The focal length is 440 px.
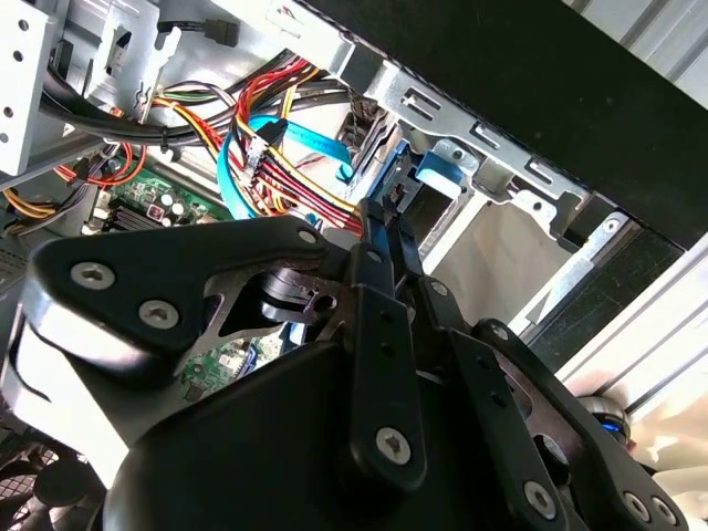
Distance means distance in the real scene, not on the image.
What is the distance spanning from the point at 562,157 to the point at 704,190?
0.157 feet

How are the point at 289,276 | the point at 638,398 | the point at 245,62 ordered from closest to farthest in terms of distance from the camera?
the point at 289,276 < the point at 245,62 < the point at 638,398

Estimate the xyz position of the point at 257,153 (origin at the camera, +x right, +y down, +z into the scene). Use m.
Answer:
(-0.037, -0.042, 0.168)

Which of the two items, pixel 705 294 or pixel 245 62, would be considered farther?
pixel 705 294

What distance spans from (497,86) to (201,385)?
0.367 m

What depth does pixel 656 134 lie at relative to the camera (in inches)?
5.16

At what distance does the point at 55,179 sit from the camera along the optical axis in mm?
323

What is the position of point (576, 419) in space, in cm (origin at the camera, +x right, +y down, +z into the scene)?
(5.2, 3.6, 10.0)

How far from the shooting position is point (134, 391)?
0.069 metres

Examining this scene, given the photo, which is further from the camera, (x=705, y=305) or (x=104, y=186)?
(x=705, y=305)

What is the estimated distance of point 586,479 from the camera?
89mm

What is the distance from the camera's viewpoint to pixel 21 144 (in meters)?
0.154

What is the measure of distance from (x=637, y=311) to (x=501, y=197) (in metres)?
0.280

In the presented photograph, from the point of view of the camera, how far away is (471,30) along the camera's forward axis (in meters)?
0.120

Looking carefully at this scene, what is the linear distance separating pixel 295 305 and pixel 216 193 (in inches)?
9.32

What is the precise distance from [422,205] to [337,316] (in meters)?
0.081

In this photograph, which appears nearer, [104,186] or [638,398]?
[104,186]

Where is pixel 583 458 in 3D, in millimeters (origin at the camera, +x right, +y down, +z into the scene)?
(49, 41, 92)

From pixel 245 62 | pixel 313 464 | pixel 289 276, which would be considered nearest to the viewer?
pixel 313 464

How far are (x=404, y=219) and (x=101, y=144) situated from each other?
8.73 inches

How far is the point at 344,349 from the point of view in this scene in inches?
3.48

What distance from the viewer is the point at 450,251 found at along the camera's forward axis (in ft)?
1.096

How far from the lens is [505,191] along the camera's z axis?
0.163 m
